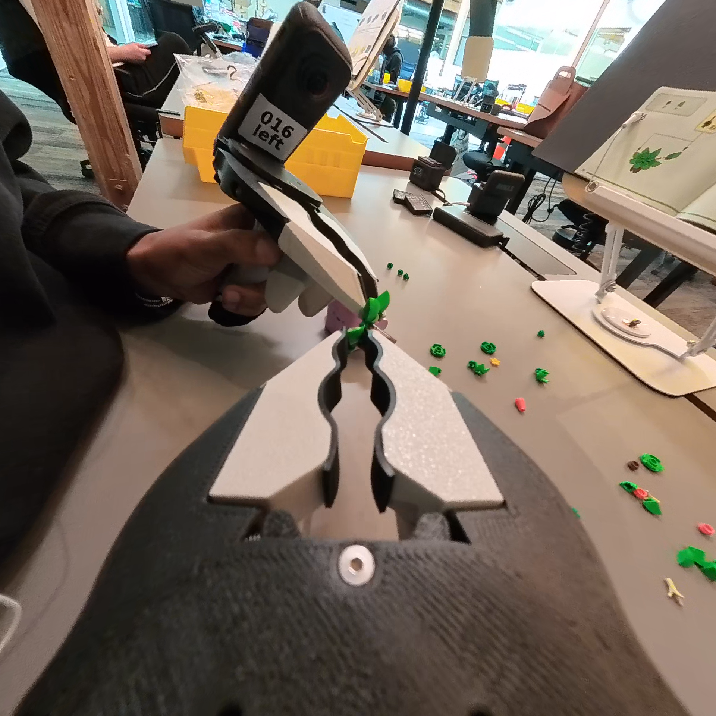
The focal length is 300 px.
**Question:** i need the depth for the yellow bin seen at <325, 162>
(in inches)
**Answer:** Roughly 20.5 in.

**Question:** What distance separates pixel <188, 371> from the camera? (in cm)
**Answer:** Looks like 23.5 cm.

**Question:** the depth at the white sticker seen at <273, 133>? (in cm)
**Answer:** Somewhere near 21.1 cm.

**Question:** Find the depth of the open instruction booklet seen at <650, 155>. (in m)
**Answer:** Close to 0.327 m.

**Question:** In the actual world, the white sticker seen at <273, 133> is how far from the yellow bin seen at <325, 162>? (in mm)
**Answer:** Estimated: 359 mm.

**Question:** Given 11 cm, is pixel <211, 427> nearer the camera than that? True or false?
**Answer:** True.

